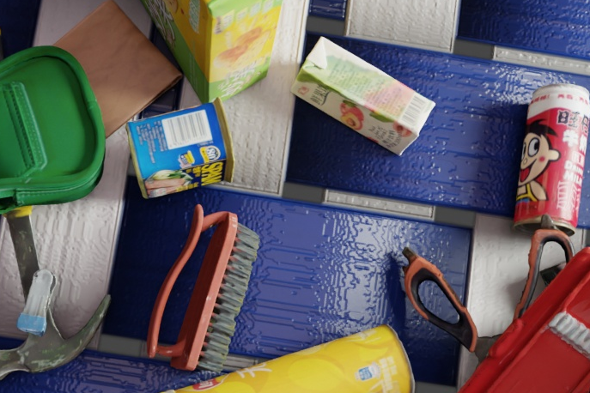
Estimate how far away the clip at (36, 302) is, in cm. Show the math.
Edges: (46, 269), (29, 334)
Real span parallel to the image plane ≈ 5.7 cm
Span in pixels = sqrt((46 - 29)^2 + (334 - 269)^2) = 67 px
Focal length ≈ 790 px
Depth = focal length * real span / span in pixels = 790 * 5.7 / 67 = 67.2 cm
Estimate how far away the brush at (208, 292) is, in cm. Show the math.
Edges: (226, 211), (178, 369)
Real span parallel to the image plane ≈ 14.5 cm
Span in pixels = sqrt((226 - 178)^2 + (369 - 211)^2) = 165 px
Depth = focal length * real span / span in pixels = 790 * 14.5 / 165 = 69.4 cm
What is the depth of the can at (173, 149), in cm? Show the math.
Edges: (132, 161), (230, 138)
Real span parallel to the image plane ≈ 8.8 cm
Span in pixels = sqrt((230 - 132)^2 + (161 - 138)^2) = 101 px
Depth = focal length * real span / span in pixels = 790 * 8.8 / 101 = 68.8 cm
